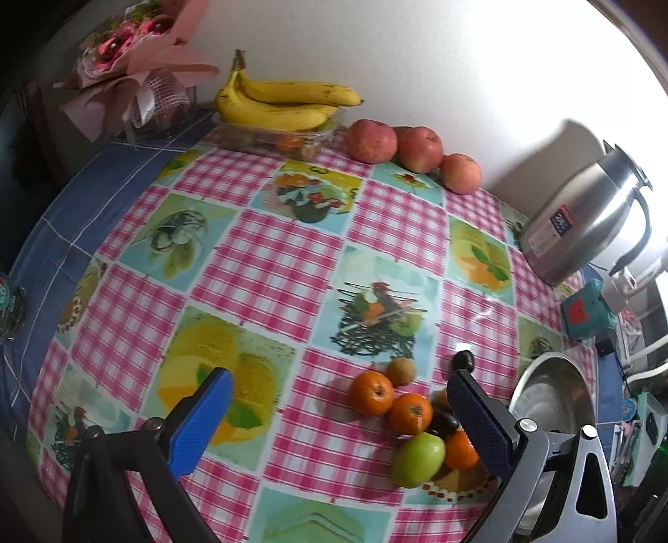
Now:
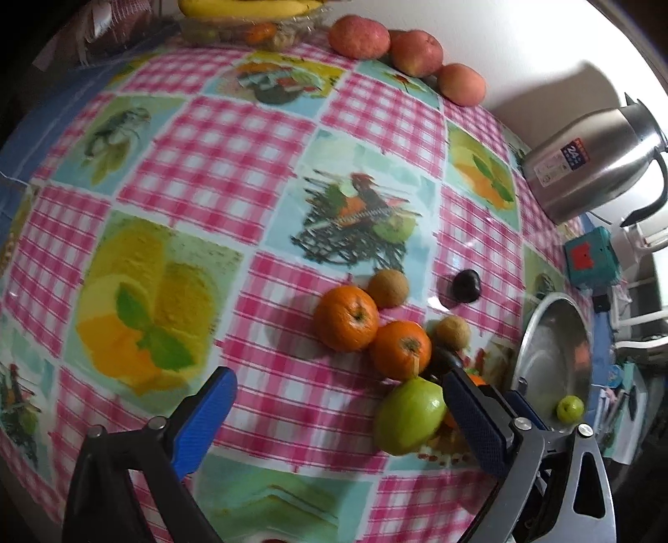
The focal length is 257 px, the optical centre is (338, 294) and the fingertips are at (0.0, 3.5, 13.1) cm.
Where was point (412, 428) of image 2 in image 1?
[420, 466]
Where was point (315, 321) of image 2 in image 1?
[349, 396]
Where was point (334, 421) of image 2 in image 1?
[363, 465]
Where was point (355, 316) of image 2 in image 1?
[377, 392]
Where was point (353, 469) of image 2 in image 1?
[377, 502]
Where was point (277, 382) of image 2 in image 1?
[322, 438]
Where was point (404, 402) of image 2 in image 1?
[413, 449]
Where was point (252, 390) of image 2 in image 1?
[304, 443]
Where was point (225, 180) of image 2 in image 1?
[279, 291]
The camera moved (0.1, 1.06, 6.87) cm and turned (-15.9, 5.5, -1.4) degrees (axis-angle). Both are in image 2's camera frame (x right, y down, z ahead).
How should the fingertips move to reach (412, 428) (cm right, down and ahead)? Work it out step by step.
Match in image 1: (420, 466)
Lens distortion: too large to triangulate
Depth by eye ≈ 12.3 cm
Right of the camera ≈ 4.1 cm
Down from the camera ≈ 7.4 cm
Offset = (right, down, depth) − fingertips = (4.1, 7.4, 12.3) − (0.0, 3.5, 13.1) = (4.1, 3.9, -0.8) cm
Would the fingertips close on that exact spot? no
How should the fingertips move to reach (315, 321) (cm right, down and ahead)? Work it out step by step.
Match in image 1: (349, 396)
Lens distortion: small
With the camera's turn undone = (349, 396) rotated by (15.9, -5.5, 1.4) degrees = (323, 320)
Parallax in x = 323 − 315 = 8 px, too small to triangulate
Depth by eye ≈ 14.0 cm
Right of the camera = (x − centre x) × depth / focal length = (315 − 338) × 14.0 / 257 = -1.3 cm
Down from the camera = (y − centre y) × depth / focal length = (321 − 294) × 14.0 / 257 = 1.5 cm
Offset = (right, down, depth) − fingertips = (-1.3, 1.5, 14.0) − (0.0, 3.5, 13.1) = (-1.3, -2.0, 0.9) cm
Would the fingertips close on that exact spot? maybe
